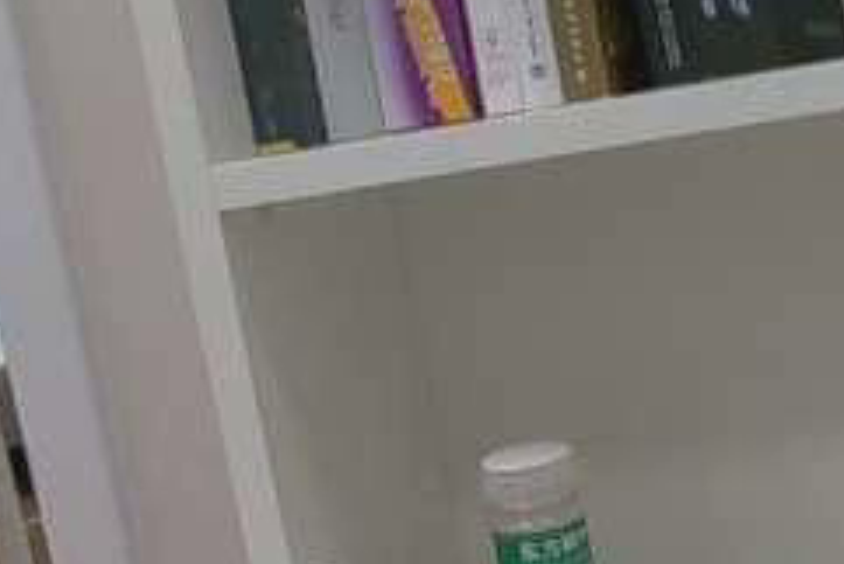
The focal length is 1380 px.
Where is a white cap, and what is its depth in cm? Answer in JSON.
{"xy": [530, 474], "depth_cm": 57.4}
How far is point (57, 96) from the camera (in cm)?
81.2
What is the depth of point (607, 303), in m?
0.780
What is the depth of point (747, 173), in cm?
75.8
